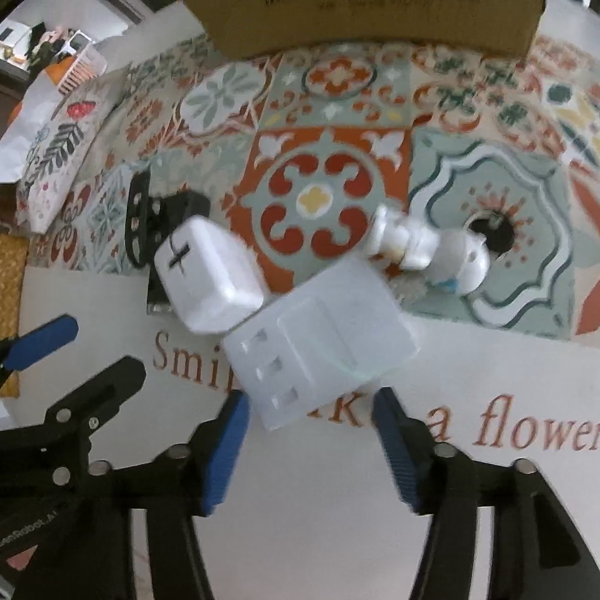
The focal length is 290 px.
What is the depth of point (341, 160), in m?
0.133
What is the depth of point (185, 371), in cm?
15.6
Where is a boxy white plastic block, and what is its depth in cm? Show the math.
Location: (338, 332)
Opposite edges: (290, 292), (346, 392)
Apparent span = sqrt((346 - 290)^2 + (392 - 292)^2) = 115 px
True span ≈ 4.7 cm
Distance from the camera = focal length * true span / apparent span = 290 * 4.7 / 115 = 11.9 cm
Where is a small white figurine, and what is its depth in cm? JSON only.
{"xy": [452, 260], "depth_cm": 9.4}
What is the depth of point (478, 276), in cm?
9.3
